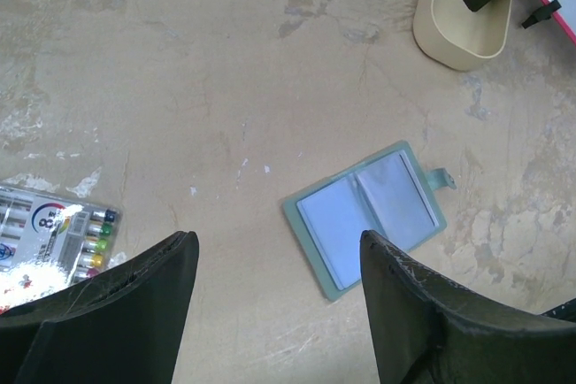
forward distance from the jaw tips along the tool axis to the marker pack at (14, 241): 7.1 cm
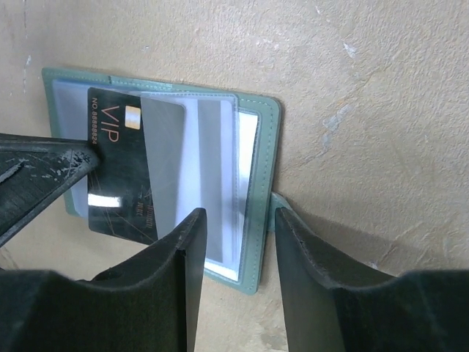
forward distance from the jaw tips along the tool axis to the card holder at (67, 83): 8.6 cm
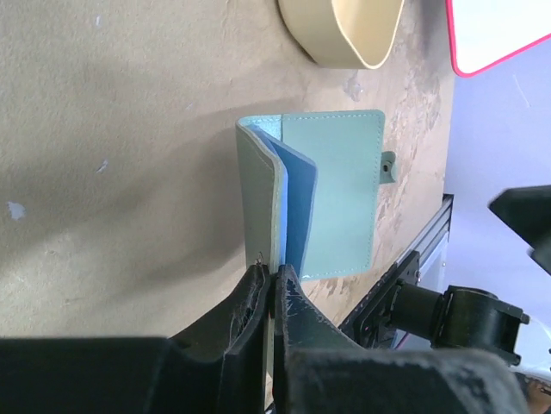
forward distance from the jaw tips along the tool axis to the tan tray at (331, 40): 14.8 cm
